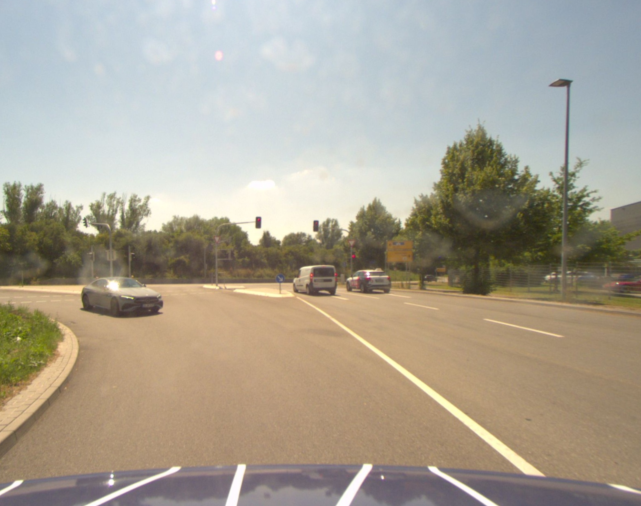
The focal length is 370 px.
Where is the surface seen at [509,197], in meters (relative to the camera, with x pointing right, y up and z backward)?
(9.98, 2.98, -23.59)

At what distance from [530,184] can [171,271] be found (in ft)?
146

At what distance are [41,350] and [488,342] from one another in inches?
370

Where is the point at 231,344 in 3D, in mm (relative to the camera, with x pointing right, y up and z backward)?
(-2196, -2209, -8626)

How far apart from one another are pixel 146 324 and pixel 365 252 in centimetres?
3969

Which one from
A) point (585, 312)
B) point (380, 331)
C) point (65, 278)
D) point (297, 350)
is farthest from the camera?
point (65, 278)

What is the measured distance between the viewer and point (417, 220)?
89.9ft

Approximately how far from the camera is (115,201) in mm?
60145

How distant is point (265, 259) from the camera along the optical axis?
71.4m

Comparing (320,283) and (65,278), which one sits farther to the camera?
(65,278)

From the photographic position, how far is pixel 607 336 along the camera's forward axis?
939 centimetres

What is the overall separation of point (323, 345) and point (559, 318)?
7.63 meters

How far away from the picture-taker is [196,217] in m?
72.3

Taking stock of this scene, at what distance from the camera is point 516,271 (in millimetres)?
41146

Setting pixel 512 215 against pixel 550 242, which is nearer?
pixel 512 215

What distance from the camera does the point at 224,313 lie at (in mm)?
14458

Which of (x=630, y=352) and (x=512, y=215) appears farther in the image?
(x=512, y=215)

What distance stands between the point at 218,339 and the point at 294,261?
67.8 m

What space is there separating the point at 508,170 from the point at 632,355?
17508mm

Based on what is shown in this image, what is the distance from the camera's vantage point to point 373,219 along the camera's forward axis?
51799 mm

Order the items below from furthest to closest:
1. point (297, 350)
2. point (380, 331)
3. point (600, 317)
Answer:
point (600, 317), point (380, 331), point (297, 350)

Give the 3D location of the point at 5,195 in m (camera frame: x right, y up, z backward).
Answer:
(-44.68, 8.54, -45.46)

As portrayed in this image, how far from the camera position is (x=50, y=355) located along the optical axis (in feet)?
21.1
